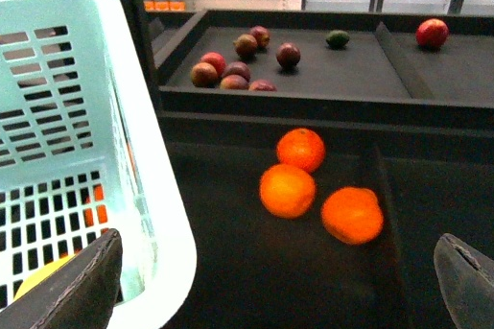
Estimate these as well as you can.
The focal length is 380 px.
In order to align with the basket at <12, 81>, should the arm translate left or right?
Left
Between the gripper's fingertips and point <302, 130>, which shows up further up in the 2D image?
Point <302, 130>
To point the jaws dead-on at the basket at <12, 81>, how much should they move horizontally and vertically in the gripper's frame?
214 mm left; 36 mm down
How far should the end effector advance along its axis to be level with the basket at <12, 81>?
About 245 mm
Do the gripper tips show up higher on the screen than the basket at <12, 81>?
No
